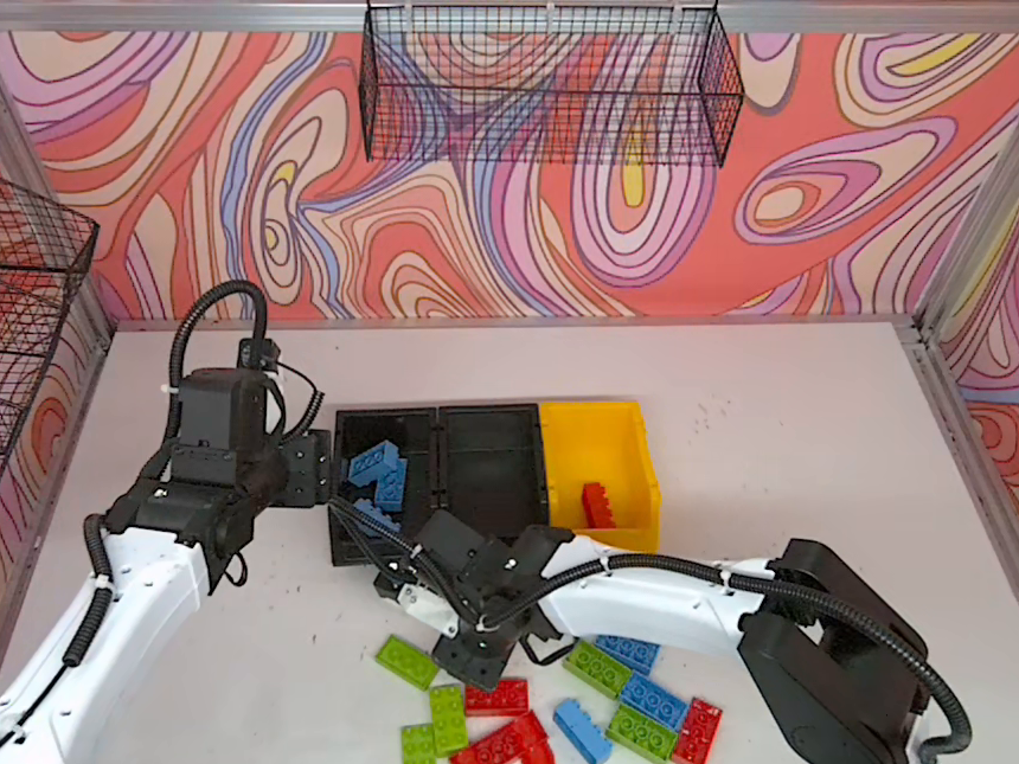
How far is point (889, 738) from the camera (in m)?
0.508
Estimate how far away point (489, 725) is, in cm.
86.9
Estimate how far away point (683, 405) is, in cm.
114.3
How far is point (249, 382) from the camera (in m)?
0.650
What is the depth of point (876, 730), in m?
0.507
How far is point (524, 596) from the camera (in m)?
0.652
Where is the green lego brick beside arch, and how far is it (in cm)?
(449, 702), 86.8 cm
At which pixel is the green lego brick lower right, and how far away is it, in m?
(638, 733), 0.851 m
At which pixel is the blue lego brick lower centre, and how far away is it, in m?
(661, 706), 0.866 m
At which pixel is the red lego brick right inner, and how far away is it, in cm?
(699, 721), 86.2 cm
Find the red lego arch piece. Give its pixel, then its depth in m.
(524, 738), 0.848 m
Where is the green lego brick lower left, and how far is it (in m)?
(420, 738), 0.857 m
